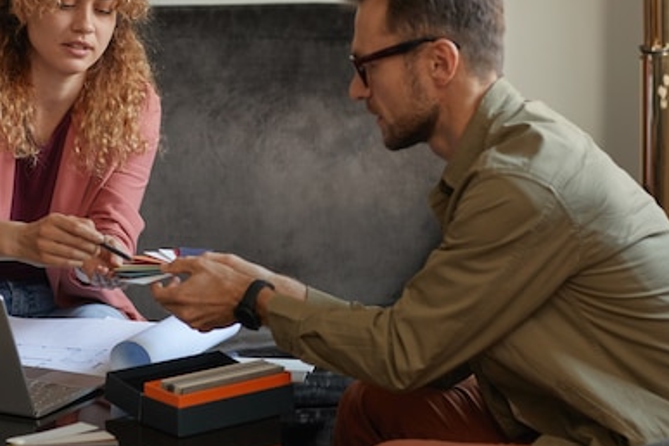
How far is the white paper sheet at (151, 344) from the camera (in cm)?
233.4
